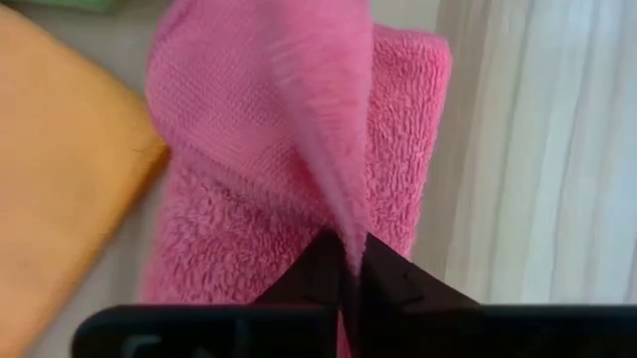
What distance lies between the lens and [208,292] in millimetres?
112

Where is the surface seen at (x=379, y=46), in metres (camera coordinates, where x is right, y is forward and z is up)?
(0.025, 0.129, 0.054)

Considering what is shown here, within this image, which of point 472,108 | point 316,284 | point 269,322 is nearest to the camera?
point 269,322

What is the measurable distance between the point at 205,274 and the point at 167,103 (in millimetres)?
62

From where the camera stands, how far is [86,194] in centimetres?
11.8

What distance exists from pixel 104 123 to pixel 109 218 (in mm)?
35

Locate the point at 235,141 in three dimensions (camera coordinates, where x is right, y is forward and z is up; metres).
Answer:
(-0.029, 0.114, 0.014)

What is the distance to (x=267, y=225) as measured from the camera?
11.6 cm

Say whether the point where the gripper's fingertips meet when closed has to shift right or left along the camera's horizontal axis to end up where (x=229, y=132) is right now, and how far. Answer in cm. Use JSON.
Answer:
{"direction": "left", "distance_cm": 4.2}

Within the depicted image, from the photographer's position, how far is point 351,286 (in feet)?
0.296

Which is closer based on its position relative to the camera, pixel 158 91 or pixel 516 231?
pixel 158 91

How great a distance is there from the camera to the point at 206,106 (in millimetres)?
115

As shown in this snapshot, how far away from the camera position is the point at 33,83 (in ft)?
0.375

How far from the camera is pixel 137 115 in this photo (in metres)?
0.121

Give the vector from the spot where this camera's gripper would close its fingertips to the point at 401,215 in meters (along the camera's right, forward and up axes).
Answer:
(0.021, 0.015, 0.005)

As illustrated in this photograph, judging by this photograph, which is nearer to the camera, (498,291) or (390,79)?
(390,79)

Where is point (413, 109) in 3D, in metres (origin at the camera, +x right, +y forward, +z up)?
(0.038, 0.128, 0.028)

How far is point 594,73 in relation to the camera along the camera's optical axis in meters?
0.172

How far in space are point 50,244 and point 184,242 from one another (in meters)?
0.050

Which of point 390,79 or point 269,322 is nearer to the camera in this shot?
point 269,322

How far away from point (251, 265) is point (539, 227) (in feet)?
0.486

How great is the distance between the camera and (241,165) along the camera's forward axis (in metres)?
0.113

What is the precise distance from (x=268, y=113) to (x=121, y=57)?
6.4cm

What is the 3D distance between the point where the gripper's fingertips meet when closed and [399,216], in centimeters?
2.6

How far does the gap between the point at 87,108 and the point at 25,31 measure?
3.3cm

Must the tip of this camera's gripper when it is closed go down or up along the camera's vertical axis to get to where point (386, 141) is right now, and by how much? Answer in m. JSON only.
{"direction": "up", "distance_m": 0.033}

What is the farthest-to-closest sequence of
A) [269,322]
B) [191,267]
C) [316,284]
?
[191,267], [316,284], [269,322]
